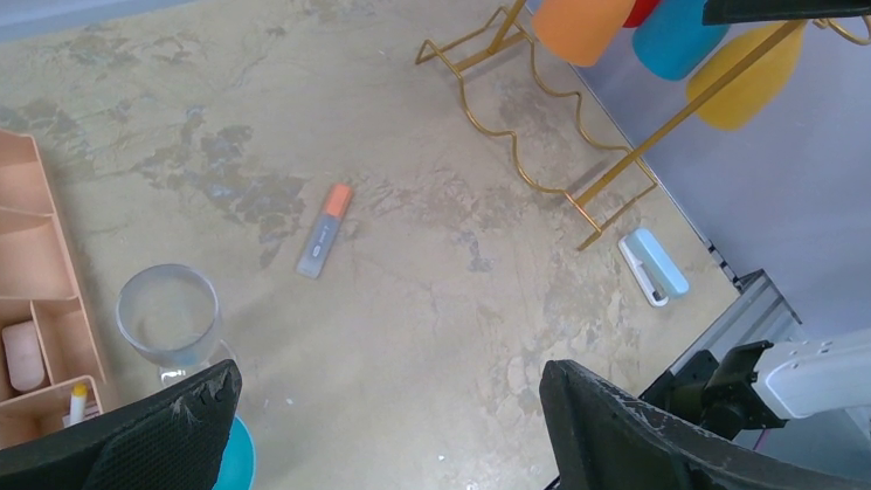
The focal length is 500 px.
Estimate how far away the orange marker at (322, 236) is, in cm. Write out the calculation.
Physical size: about 11.4 cm
Edges: (306, 275), (345, 184)
Size in the image = sqrt((345 - 306)^2 + (275 - 184)^2) = 99 px
Distance from the camera = focal length * physical size / size in the image = 500 * 11.4 / 99 = 57.6 cm
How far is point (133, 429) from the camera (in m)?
0.093
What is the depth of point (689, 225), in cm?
76.1
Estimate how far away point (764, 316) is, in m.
0.740
